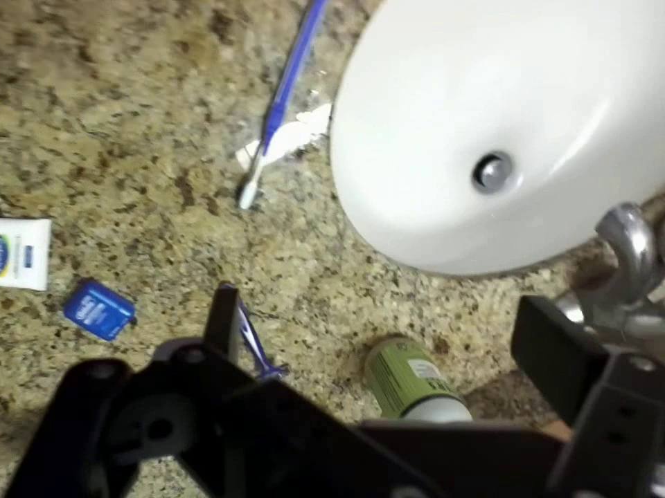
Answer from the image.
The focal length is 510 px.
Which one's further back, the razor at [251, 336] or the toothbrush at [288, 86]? razor
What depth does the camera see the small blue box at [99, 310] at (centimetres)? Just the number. 45.2
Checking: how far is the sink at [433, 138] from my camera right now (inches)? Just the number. 18.4
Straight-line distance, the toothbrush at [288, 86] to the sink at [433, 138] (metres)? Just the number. 0.149
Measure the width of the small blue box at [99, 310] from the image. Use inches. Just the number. 2.1
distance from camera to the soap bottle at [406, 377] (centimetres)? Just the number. 47.5
